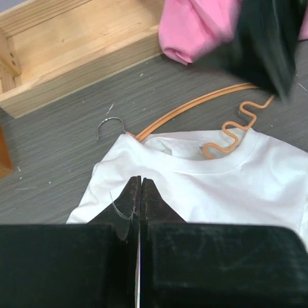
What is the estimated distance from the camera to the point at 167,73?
0.449 metres

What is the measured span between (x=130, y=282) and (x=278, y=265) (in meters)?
0.045

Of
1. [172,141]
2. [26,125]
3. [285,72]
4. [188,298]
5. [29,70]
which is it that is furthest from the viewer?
[29,70]

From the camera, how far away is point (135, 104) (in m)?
0.434

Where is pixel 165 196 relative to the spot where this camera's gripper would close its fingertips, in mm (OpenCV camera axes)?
(24, 38, 179)

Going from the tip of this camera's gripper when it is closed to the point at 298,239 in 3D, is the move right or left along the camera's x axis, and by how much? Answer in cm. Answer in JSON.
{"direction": "right", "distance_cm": 2.9}

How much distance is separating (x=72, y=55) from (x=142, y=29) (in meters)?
0.147

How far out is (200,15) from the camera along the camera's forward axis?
1.355 ft

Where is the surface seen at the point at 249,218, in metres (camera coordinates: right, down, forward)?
(0.113, 0.076, 0.303)

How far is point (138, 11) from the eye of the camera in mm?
515

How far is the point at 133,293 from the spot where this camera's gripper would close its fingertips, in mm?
75

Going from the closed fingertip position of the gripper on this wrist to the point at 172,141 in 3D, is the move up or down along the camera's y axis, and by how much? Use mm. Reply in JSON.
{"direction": "up", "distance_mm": 36}

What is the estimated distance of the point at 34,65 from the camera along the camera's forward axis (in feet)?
1.642

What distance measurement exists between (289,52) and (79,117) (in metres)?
0.365

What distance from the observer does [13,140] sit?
17.43 inches

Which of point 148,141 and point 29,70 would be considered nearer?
point 148,141

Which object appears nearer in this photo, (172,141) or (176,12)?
(172,141)

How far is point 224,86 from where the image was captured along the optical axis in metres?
0.422

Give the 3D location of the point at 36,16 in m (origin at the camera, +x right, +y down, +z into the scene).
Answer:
(-0.256, -0.299, 0.532)

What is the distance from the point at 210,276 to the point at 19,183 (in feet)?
1.450

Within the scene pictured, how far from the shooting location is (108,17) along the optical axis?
1.714 feet

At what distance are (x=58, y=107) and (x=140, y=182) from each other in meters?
0.375

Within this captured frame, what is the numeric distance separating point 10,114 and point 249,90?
1.375ft

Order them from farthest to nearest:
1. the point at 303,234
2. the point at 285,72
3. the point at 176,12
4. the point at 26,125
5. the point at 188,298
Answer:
1. the point at 26,125
2. the point at 176,12
3. the point at 303,234
4. the point at 285,72
5. the point at 188,298

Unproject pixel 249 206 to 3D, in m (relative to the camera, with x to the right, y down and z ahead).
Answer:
(0.119, 0.066, 0.317)

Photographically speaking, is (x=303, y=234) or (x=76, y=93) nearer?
(x=303, y=234)

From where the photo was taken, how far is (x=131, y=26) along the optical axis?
19.74 inches
